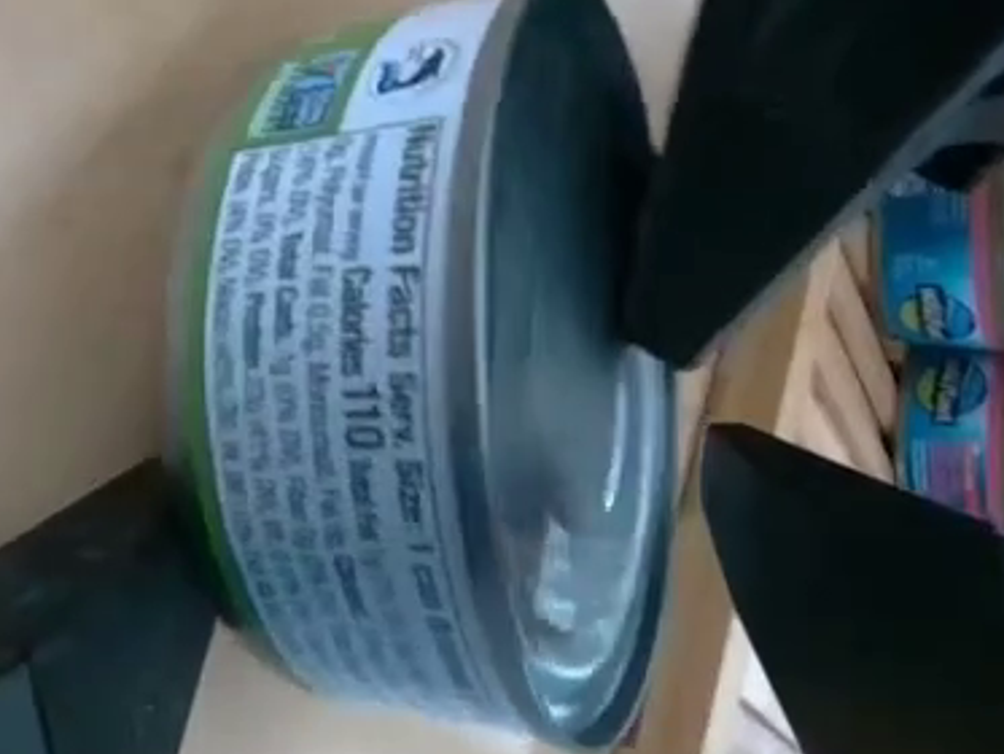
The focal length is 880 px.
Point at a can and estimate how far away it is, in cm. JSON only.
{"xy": [426, 418], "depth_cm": 7.5}
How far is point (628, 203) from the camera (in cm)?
10.6
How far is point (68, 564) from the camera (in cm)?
6.9
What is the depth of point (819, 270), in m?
0.234
